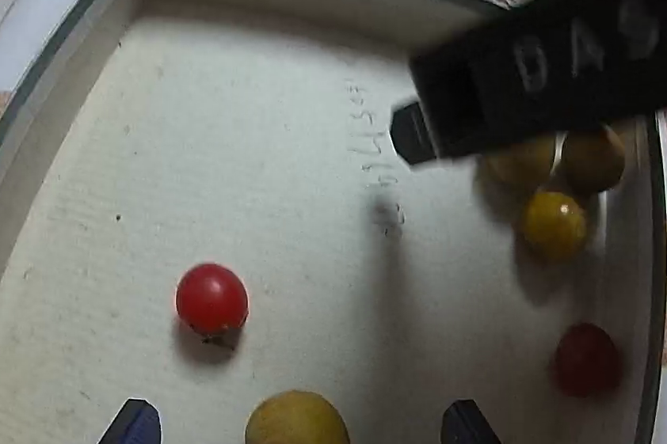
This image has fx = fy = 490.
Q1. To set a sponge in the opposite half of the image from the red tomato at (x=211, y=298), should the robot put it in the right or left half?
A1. right

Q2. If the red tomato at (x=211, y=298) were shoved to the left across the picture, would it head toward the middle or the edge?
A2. the edge

